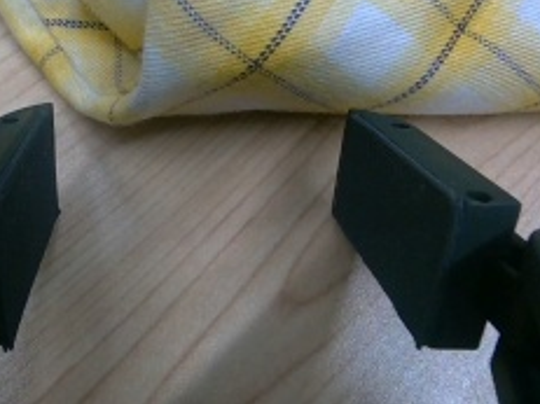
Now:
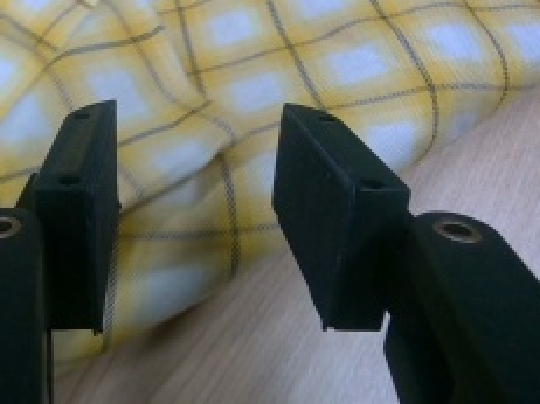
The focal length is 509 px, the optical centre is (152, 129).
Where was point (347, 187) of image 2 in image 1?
on the gripper
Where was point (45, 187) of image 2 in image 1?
on the gripper
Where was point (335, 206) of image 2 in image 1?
on the gripper
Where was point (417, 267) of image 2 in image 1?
on the gripper
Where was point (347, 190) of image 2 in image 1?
on the gripper
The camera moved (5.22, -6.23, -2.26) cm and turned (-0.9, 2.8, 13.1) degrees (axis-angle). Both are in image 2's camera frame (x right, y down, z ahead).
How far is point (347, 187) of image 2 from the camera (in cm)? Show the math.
Same point in image 1: it moves with the camera, so can't triangulate
Estimated depth ≈ 7.2 cm
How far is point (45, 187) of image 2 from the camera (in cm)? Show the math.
Same point in image 1: it moves with the camera, so can't triangulate
Estimated depth ≈ 7.3 cm
